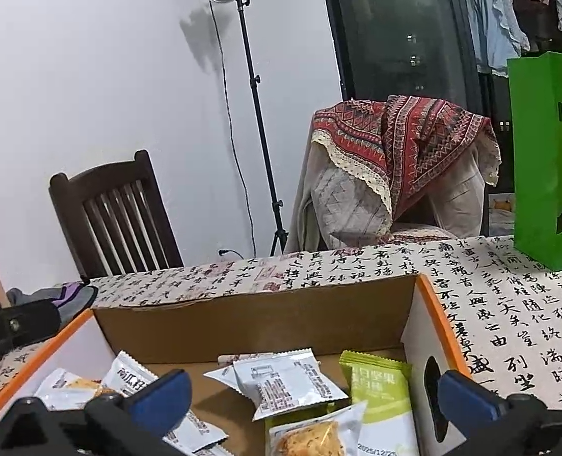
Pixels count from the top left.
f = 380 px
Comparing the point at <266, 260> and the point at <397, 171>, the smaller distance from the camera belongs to the point at <266, 260>.
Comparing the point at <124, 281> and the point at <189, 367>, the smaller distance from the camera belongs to the point at <189, 367>.
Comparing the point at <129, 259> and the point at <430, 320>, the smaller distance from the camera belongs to the point at <430, 320>.
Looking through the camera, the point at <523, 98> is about 15.1 inches away.
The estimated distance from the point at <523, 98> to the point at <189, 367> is 19.4 inches.
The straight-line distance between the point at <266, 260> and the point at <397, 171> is 20.9 inches.
